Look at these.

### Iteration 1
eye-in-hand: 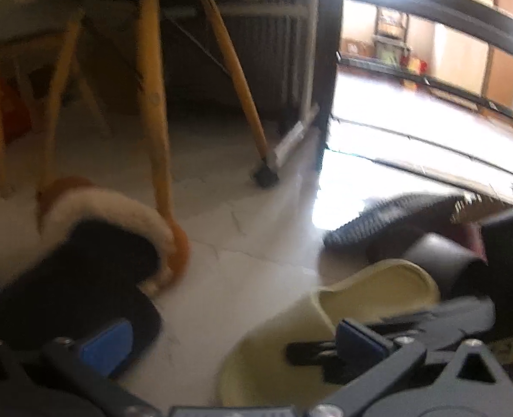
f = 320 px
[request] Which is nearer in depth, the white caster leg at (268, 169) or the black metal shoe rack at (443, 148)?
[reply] the white caster leg
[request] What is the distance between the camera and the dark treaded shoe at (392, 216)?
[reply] 0.457 metres
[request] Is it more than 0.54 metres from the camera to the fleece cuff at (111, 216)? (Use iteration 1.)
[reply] nope

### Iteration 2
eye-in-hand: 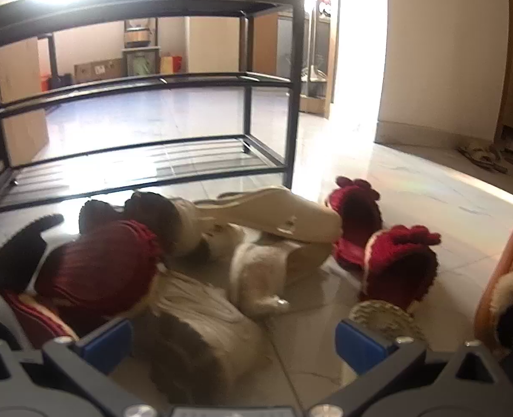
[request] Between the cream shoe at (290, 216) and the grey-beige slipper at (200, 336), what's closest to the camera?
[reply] the grey-beige slipper
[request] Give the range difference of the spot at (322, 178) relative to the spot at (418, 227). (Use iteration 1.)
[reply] 0.238 metres

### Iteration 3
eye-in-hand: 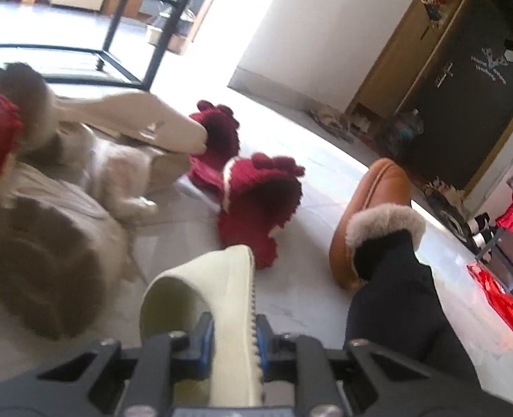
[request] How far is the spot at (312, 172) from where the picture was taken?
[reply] 0.843 metres
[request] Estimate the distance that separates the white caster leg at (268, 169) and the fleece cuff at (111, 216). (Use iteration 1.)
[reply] 0.339 metres
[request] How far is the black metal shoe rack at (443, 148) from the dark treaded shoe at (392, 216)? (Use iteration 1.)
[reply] 0.602 metres
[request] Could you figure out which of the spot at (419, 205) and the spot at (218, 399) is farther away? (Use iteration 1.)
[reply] the spot at (419, 205)
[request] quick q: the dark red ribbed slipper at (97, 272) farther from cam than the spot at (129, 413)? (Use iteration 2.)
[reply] yep
